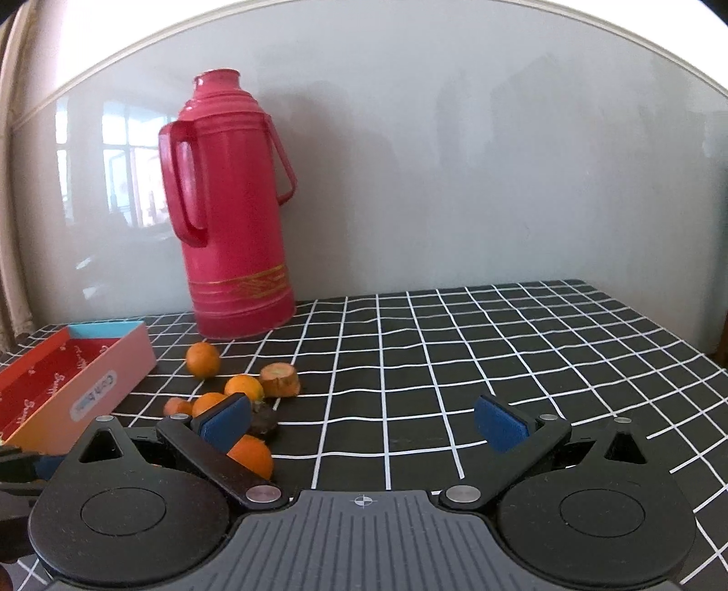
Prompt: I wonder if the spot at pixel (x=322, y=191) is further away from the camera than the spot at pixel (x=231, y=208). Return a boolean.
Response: True

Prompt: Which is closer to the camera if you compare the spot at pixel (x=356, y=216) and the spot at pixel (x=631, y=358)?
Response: spot at pixel (x=631, y=358)

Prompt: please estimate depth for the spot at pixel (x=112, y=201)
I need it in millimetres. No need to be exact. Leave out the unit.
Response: 496

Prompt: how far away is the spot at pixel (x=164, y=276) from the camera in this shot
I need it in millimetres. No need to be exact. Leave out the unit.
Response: 544

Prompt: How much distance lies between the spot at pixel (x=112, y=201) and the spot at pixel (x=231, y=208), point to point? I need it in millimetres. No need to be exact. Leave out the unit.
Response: 357

